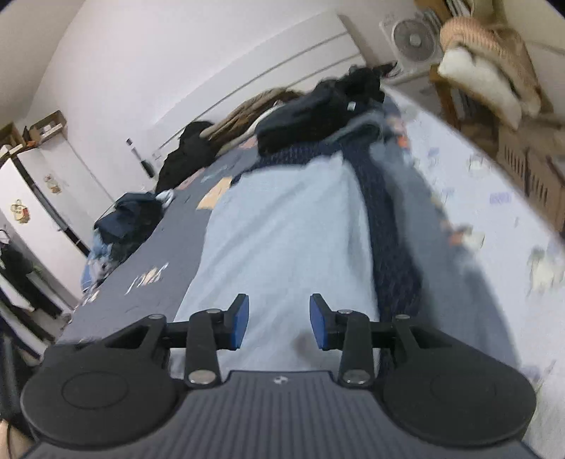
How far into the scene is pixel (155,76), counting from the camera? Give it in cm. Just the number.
149.6

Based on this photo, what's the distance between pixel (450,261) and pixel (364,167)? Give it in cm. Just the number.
18.4

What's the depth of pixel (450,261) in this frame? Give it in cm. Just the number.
21.8

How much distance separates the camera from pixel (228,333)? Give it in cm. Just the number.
8.8

